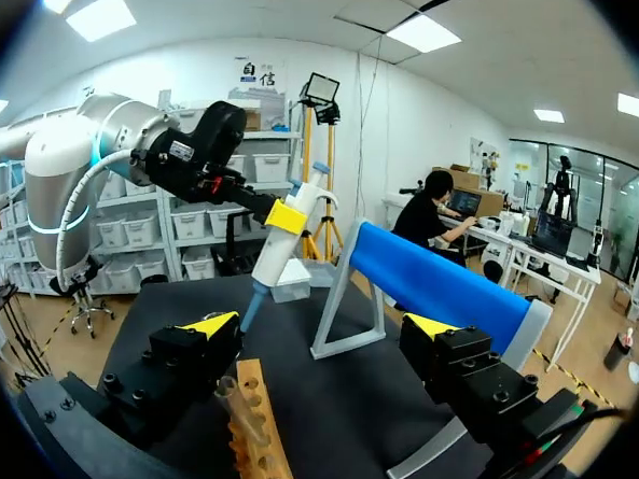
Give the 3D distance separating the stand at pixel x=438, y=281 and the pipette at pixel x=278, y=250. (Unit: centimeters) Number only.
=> 16.7
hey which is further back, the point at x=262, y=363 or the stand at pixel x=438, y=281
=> point at x=262, y=363
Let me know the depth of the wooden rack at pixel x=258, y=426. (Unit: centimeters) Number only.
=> 18.6
